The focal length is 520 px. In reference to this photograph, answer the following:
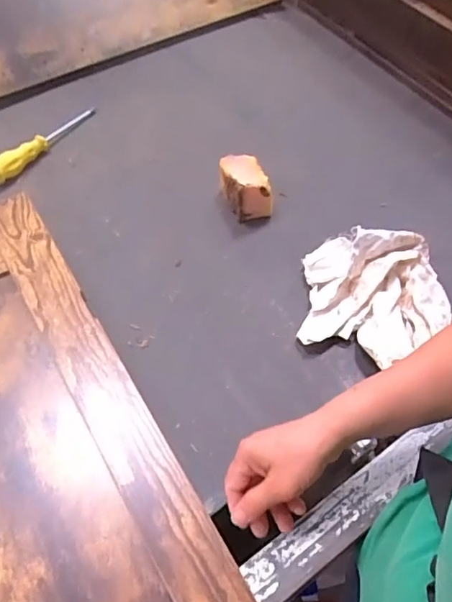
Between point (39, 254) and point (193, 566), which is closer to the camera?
point (193, 566)

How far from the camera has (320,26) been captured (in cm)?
92.5

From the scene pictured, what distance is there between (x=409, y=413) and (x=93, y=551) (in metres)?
0.307

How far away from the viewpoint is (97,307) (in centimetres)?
61.3

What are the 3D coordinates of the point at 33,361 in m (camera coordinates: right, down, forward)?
(-0.208, 0.066, 0.577)

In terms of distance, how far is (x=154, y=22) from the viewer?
89.3 cm

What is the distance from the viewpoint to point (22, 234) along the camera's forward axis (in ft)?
2.200

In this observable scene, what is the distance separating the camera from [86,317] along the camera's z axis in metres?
0.600

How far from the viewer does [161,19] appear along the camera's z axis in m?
0.900

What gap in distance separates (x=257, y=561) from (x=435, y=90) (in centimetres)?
71.6

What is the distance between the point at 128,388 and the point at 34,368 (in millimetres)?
107

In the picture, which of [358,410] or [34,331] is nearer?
[358,410]

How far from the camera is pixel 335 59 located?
90.3cm

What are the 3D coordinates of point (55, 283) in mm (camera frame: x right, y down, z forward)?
(-197, -19, 624)

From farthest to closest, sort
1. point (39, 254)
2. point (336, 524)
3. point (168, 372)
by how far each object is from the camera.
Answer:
point (39, 254) → point (168, 372) → point (336, 524)

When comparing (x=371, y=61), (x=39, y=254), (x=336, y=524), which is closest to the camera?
(x=336, y=524)

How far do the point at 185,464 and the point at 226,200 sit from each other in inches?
13.67

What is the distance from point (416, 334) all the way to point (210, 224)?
300 millimetres

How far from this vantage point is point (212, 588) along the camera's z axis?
1.452 feet

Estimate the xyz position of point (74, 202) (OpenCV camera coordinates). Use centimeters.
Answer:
(-19.9, -12.9, 71.4)

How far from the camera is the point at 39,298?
2.021 feet

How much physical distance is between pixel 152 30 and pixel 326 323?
0.605 meters

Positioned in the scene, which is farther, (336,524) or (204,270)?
(204,270)
